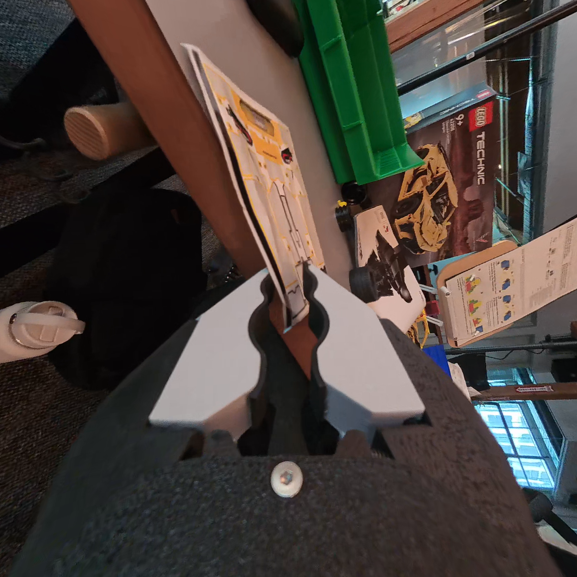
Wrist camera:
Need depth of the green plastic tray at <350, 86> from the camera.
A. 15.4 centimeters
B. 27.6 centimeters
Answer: B
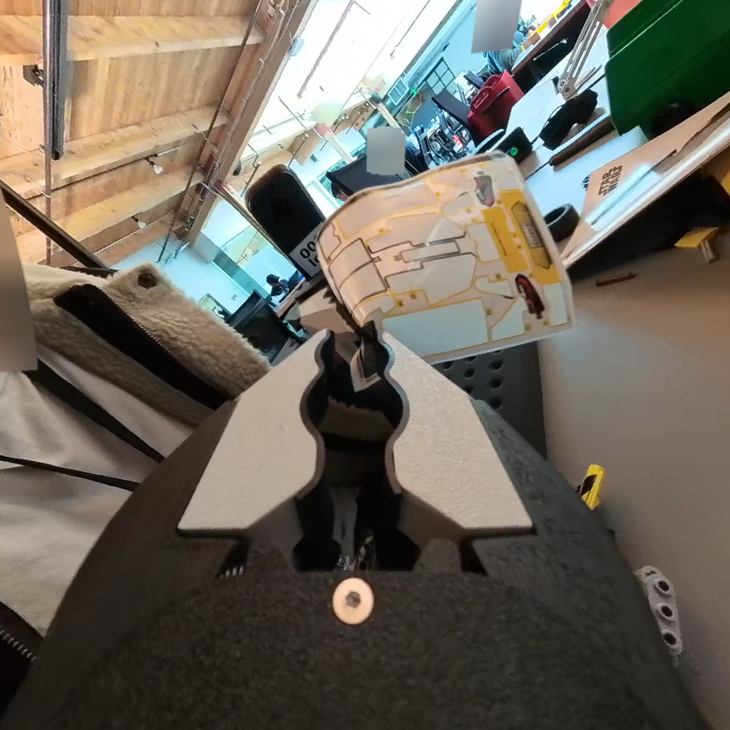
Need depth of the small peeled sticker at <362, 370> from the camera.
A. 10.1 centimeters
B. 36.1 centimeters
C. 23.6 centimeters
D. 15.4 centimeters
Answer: D
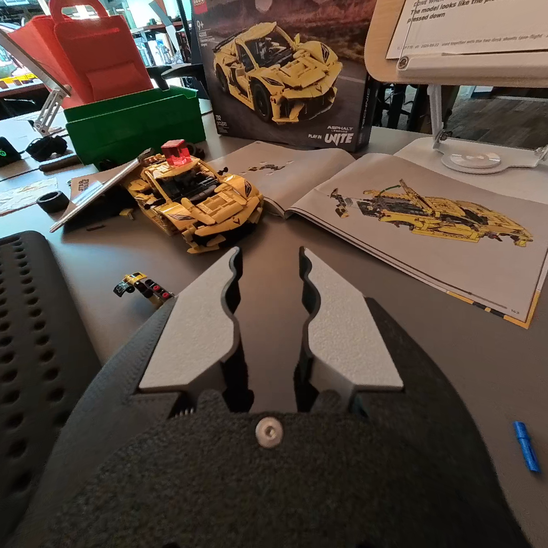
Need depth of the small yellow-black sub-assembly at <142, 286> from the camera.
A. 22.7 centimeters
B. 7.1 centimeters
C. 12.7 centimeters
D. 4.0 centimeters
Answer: A
